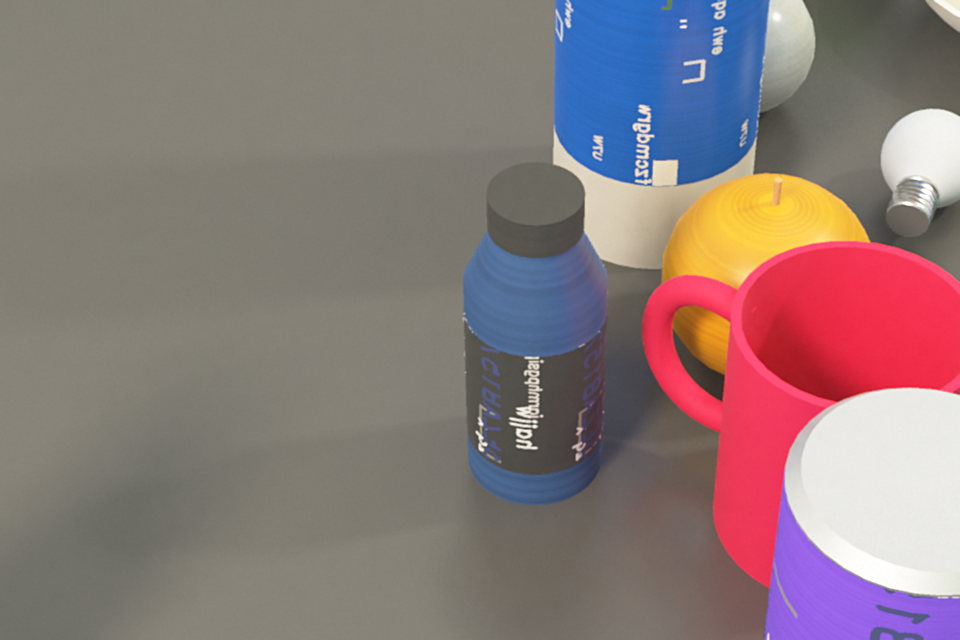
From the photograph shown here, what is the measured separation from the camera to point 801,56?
81.0cm

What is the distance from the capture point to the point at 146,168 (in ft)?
2.695

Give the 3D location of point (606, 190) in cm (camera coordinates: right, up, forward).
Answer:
(4.6, 4.7, 75.4)

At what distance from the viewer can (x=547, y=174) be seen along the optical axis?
24.86 inches

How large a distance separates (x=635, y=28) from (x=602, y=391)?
4.96 inches

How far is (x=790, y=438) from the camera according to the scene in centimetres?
61.2

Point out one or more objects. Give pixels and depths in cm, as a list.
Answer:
- bottle [535,340]: 63.6 cm

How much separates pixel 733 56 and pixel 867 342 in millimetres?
114

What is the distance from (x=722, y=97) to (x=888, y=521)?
0.231 meters

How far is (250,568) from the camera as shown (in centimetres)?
67.0

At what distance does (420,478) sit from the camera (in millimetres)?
697

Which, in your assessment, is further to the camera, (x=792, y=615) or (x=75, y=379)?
(x=75, y=379)

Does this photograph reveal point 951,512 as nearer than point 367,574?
Yes

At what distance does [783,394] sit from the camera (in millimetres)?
603

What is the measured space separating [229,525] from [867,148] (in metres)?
0.308

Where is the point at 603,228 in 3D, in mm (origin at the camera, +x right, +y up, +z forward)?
(46, 34, 767)

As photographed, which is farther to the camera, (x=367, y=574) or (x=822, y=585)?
(x=367, y=574)

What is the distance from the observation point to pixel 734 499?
653 millimetres
